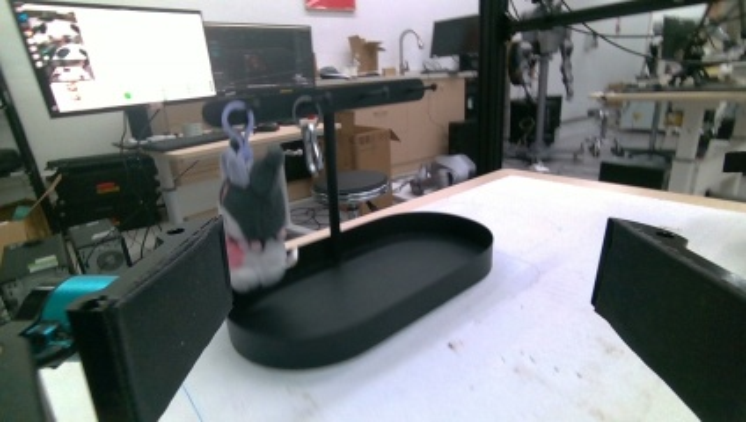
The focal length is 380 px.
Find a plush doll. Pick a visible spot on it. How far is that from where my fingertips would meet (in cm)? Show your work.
Where the fingertips would meet: pixel (405, 236), depth ≈ 11.4 cm
Plush doll: pixel (252, 208), depth ≈ 31.8 cm
Ahead = object depth − fingertip depth = 31.8 − 11.4 = 20.4 cm
Right of the fingertips ≈ -11.0 cm
Down from the fingertips ≈ -1.0 cm
Straight-line distance = √(ahead² + right² + down²) = √(20.4² + (-11.0)² + (-1.0)²) = 23.2 cm
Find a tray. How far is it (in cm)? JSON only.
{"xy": [373, 276], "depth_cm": 40.5}
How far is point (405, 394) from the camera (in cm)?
25.4
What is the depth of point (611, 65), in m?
4.067
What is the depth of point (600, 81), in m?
4.156
